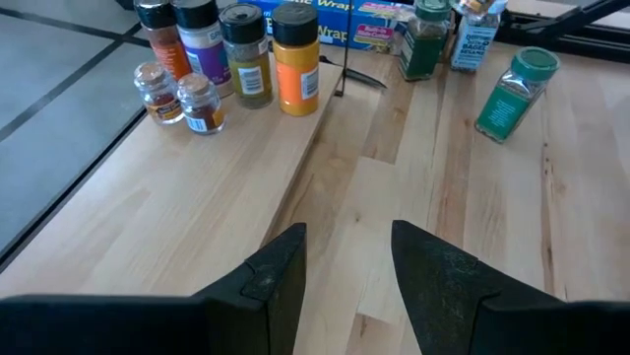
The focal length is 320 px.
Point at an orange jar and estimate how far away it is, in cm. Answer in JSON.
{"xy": [293, 15], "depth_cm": 29.6}
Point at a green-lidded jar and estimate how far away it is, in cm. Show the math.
Location: (522, 84)
Endpoints: (499, 81), (533, 103)
Apparent size = sqrt((533 - 499)^2 + (103 - 81)^2) = 40 px
Actual size ≈ 4.4 cm
Distance = focal length * actual size / apparent size = 320 * 4.4 / 40 = 35.2 cm
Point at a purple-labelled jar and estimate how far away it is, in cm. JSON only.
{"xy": [207, 67], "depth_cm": 35.3}
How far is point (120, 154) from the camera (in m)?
0.339
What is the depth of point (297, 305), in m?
0.087
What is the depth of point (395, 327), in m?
0.282
